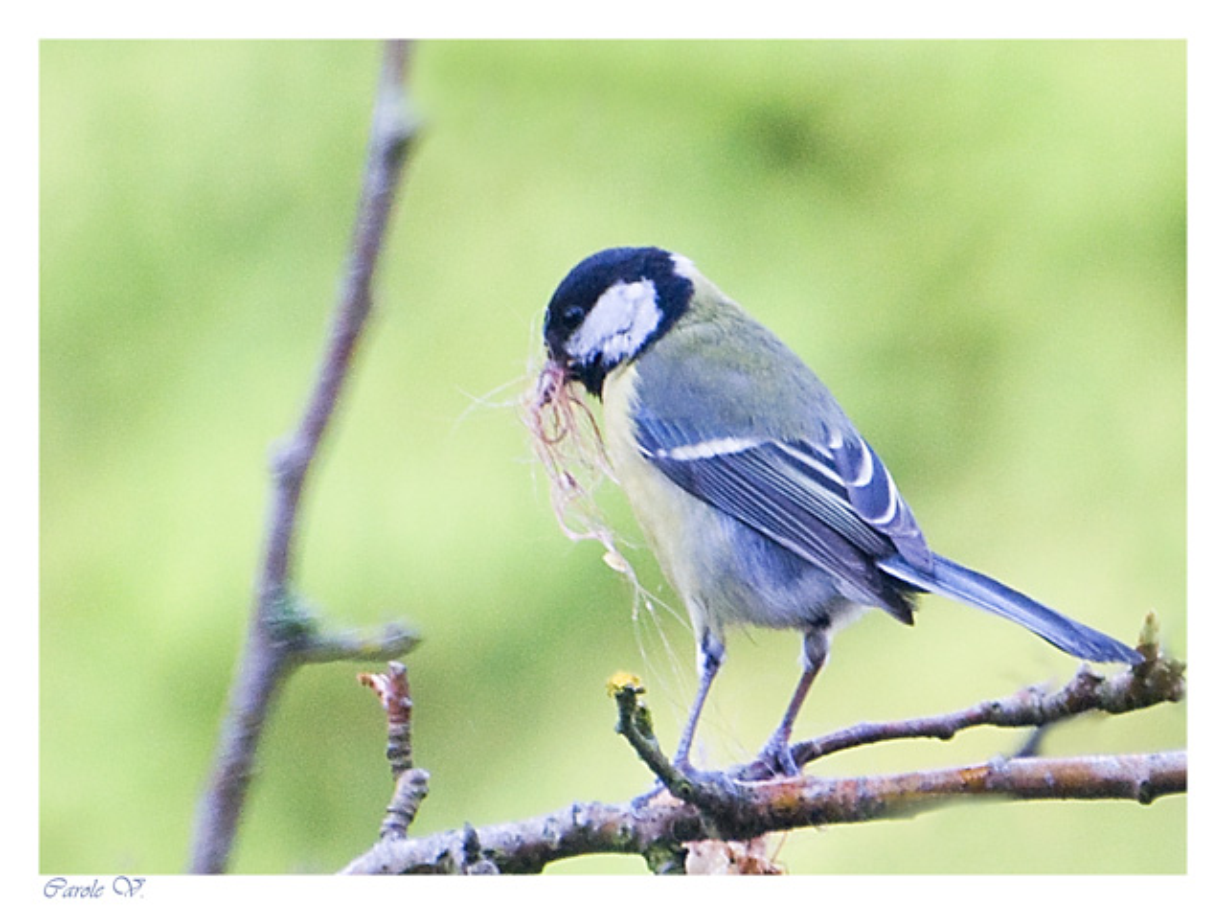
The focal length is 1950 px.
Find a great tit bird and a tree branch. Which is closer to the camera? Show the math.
Great tit bird: pixel (751, 472), depth ≈ 40.4 cm
Tree branch: pixel (809, 794), depth ≈ 36.0 cm
Comparison: 36.0 < 40.4
Closer to the camera: tree branch
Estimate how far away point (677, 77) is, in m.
0.41
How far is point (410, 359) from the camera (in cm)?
40.2
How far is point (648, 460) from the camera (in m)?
0.41
